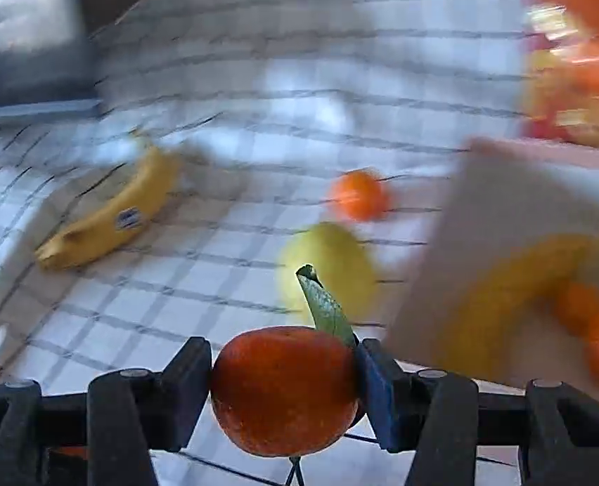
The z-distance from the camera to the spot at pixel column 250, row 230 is 441 mm.
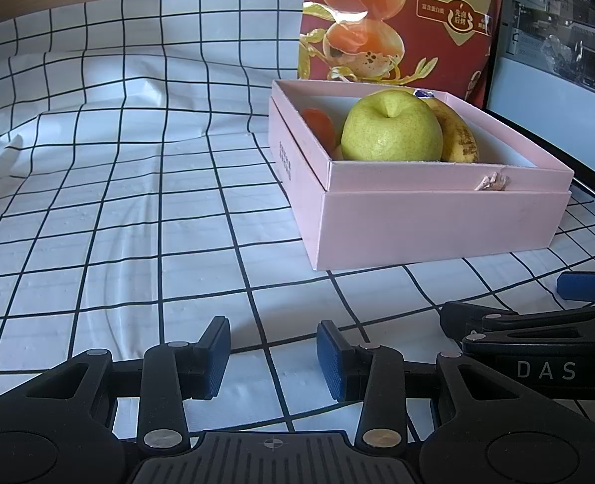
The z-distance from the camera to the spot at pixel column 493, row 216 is 215 mm.
